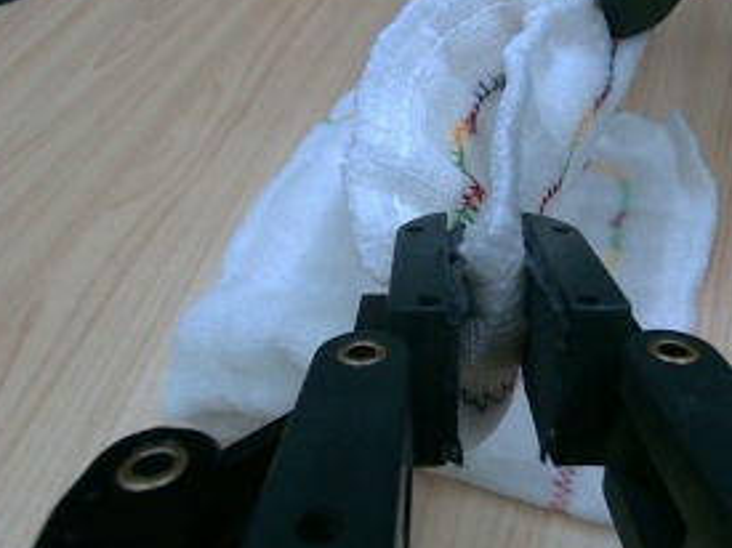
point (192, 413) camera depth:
18.0 cm
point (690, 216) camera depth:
18.9 cm
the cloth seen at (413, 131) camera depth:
11.1 cm
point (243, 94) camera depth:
26.3 cm
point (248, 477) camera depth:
6.9 cm
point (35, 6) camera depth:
32.7 cm
